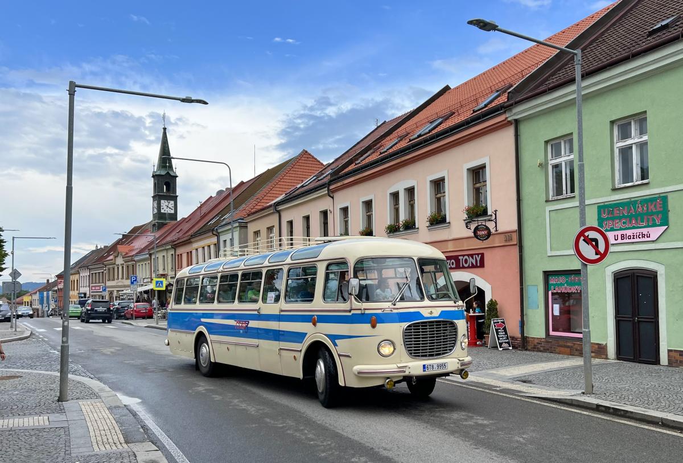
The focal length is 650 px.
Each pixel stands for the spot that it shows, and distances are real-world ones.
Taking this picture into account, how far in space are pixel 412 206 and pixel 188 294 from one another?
10.6 meters

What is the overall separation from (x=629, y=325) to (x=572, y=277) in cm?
210

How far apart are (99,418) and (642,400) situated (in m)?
7.79

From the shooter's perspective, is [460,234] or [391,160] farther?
[391,160]

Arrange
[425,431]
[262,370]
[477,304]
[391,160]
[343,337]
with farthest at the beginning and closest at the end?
[391,160]
[477,304]
[262,370]
[343,337]
[425,431]

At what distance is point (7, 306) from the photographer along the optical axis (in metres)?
62.0

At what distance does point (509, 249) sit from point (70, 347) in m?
15.5

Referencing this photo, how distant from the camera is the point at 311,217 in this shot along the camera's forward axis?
32.2 meters

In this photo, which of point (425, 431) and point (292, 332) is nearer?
point (425, 431)

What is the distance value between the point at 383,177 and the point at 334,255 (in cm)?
1550

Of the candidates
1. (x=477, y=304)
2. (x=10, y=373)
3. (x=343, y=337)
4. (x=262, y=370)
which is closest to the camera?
(x=343, y=337)

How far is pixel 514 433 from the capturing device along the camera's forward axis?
7.86 m

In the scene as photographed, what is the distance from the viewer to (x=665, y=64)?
1364 cm

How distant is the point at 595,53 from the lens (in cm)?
1688

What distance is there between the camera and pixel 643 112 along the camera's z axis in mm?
14328

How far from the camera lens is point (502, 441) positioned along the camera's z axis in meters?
7.49

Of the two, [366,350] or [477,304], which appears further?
[477,304]

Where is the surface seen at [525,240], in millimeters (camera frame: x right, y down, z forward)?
(4970, 253, 17594)

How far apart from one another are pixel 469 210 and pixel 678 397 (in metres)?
10.5

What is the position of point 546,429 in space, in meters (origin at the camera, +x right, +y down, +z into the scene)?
(2.54, 2.47, 8.10)

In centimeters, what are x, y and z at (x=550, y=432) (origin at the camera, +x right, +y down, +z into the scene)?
(254, 245, 793)

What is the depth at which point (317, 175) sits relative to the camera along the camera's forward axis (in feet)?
116

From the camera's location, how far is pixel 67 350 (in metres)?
10.8
